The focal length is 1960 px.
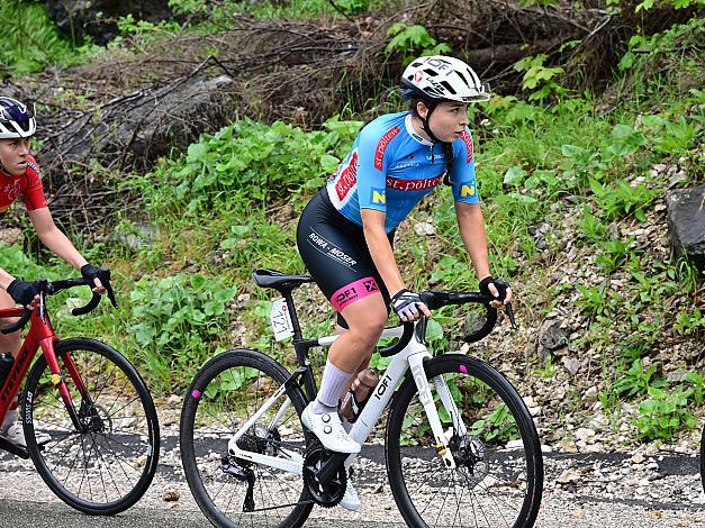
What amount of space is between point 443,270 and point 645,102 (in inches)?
132

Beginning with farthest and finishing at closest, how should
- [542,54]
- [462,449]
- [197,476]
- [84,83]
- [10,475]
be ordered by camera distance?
1. [84,83]
2. [542,54]
3. [10,475]
4. [197,476]
5. [462,449]

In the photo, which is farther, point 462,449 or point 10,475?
point 10,475

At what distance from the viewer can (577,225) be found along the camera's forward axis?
1513 centimetres

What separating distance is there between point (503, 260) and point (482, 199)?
1.62 meters

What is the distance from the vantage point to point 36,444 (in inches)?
430

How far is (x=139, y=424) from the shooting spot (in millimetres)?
13617

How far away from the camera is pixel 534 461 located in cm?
802

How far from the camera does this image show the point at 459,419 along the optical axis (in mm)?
8391

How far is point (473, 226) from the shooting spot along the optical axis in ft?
30.2

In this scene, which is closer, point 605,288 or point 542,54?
point 605,288

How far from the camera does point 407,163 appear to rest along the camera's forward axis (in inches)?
349

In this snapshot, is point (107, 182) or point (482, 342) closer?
point (482, 342)

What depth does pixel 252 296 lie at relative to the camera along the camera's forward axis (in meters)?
16.5

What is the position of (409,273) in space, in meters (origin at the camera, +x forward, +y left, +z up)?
(15.49, -0.45, -0.08)

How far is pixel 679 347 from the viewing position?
12.8 meters

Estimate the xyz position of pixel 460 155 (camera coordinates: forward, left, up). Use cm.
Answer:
(904, -50, 50)

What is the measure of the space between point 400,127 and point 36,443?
11.0 feet

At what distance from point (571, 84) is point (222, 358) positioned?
32.2 ft

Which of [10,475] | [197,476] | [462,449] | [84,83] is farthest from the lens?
[84,83]

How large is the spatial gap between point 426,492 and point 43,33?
66.8 ft

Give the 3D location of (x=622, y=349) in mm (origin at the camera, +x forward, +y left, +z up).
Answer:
(12938, -1784, -569)

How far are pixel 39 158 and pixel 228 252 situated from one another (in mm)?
4047
